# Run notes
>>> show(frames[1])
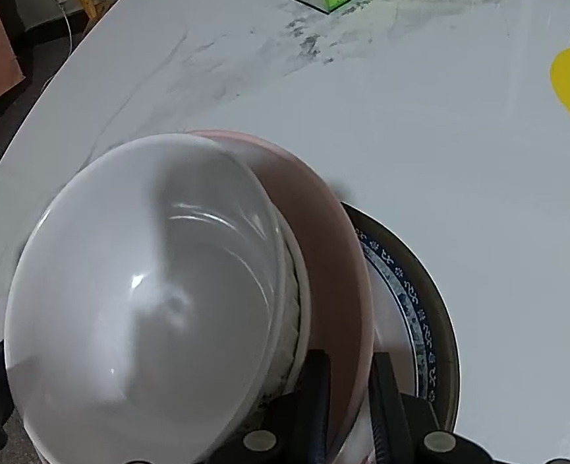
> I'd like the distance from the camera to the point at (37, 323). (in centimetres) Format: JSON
{"value_cm": 13.6}
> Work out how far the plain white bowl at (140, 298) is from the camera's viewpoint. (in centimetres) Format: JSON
{"value_cm": 15.8}
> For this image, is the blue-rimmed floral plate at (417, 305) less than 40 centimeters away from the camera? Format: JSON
{"value": true}
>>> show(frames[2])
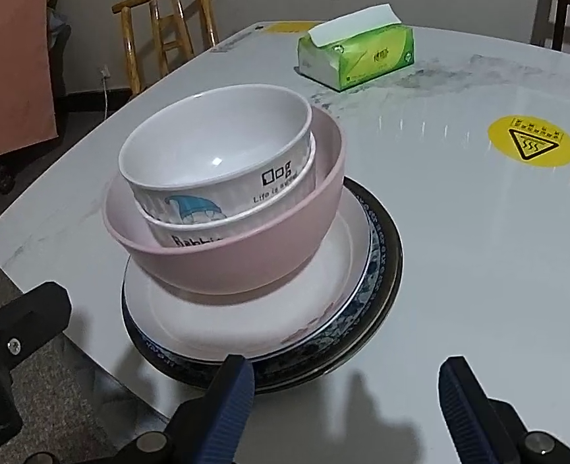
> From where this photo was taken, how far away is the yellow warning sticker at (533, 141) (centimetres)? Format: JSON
{"value_cm": 35.0}
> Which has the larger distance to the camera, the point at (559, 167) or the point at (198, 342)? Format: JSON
{"value": "point at (559, 167)"}
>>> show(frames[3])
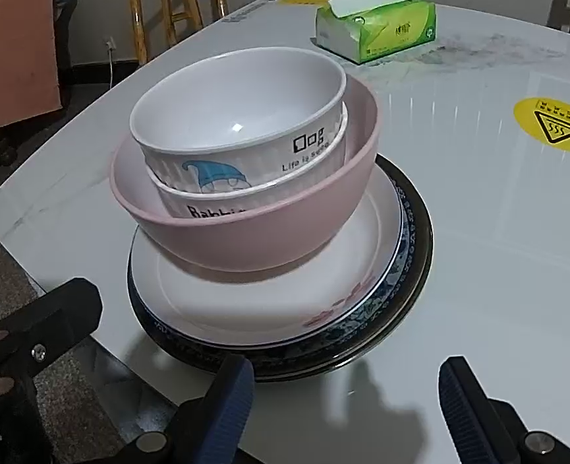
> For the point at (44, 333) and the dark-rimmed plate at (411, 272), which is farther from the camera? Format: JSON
{"value": "dark-rimmed plate at (411, 272)"}
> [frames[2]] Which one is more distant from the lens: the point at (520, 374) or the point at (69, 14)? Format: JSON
{"value": "point at (69, 14)"}
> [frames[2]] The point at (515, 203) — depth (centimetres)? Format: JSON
{"value_cm": 29.6}
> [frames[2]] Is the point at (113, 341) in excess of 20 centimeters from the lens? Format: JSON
{"value": true}
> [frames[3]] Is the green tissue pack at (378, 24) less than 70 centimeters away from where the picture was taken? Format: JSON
{"value": true}
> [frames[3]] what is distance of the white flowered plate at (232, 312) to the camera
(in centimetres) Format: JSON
{"value_cm": 23.4}
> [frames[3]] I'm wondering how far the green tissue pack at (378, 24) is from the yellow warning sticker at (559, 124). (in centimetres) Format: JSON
{"value_cm": 23.8}
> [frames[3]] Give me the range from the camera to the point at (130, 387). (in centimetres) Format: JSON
{"value_cm": 28.3}
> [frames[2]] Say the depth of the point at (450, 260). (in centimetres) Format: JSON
{"value_cm": 27.1}
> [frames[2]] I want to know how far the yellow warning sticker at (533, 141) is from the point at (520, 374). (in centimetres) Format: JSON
{"value_cm": 26.1}
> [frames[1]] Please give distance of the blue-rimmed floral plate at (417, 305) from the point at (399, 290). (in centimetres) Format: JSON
{"value_cm": 1.2}
